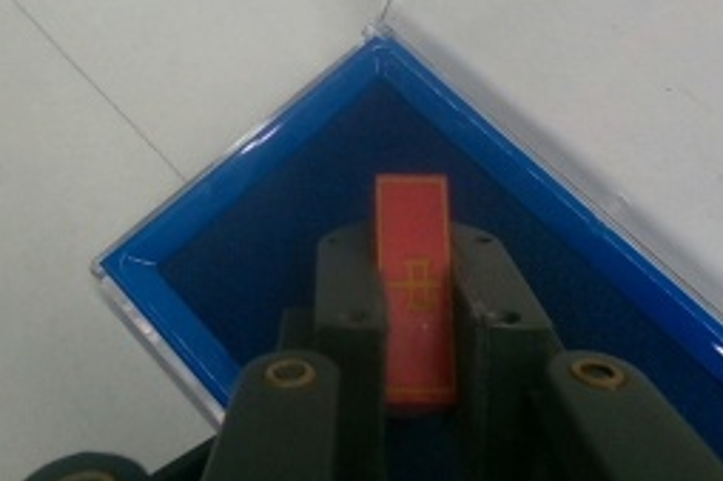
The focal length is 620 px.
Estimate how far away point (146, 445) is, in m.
0.132
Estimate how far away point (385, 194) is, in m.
0.095
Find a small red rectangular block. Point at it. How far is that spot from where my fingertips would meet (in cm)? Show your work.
Where the fingertips would meet: at (397, 277), depth: about 11.2 cm
Small red rectangular block: at (417, 206), depth: about 9.5 cm
Forward = object depth - fingertip depth = 9.5 - 11.2 = -1.7 cm
Right of the fingertips: about 0.2 cm
Down from the fingertips: about -1.2 cm
Total distance = sqrt(forward^2 + right^2 + down^2) = sqrt((-1.7)^2 + 0.2^2 + (-1.2)^2) = 2.1 cm
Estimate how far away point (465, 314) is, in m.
0.082
